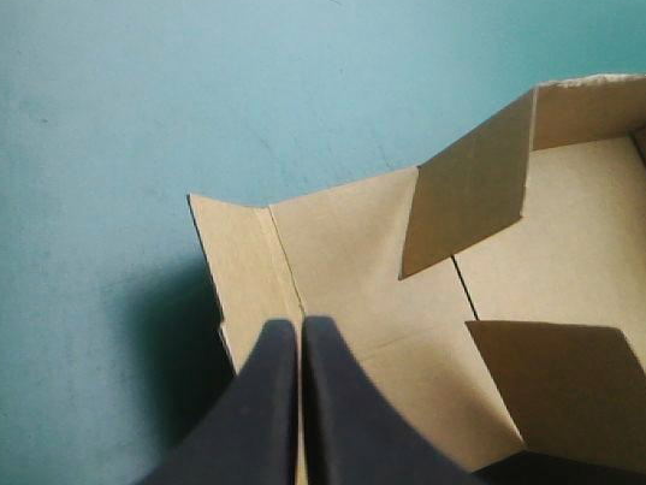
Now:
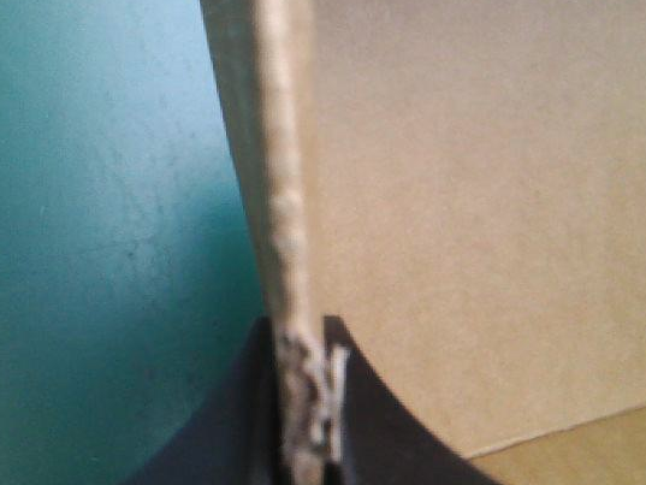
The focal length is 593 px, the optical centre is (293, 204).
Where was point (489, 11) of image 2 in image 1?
[615, 78]
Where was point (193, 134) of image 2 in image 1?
[353, 174]
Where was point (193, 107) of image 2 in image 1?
[351, 157]
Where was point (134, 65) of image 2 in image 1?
[312, 126]
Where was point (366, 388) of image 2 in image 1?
on the gripper
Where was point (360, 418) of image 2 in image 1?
on the gripper
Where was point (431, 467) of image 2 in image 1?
on the gripper
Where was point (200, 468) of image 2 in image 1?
on the gripper
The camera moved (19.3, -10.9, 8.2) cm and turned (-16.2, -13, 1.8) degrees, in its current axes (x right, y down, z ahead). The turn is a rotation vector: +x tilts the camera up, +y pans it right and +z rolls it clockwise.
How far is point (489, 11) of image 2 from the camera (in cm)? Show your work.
In image 1: (615, 78)
Lens distortion: small
Without the rotation = (615, 78) rotated by (16.2, 13, -1.8) degrees = (870, -176)
Disparity in x = 870 − 489 = 381 px
Pixels from centre = 870 − 293 = 577 px
Depth = (focal length × move right − pixels from centre × move ahead) ÷ disparity = (593 × 19.3 − 577 × 8.2) ÷ 381 = (11444.9 − 4731.4) ÷ 381 = 6713.5 ÷ 381 = 17.6 cm
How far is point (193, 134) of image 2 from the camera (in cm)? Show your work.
In image 1: (353, 174)
Lens distortion: small
Without the rotation = (353, 174) rotated by (16.2, 13, -1.8) degrees = (500, -13)
Disparity in x = 500 − 193 = 307 px
Pixels from centre = 500 − 293 = 207 px
Depth = (focal length × move right − pixels from centre × move ahead) ÷ disparity = (593 × 19.3 − 207 × 8.2) ÷ 307 = (11444.9 − 1697.4) ÷ 307 = 9747.5 ÷ 307 = 31.8 cm
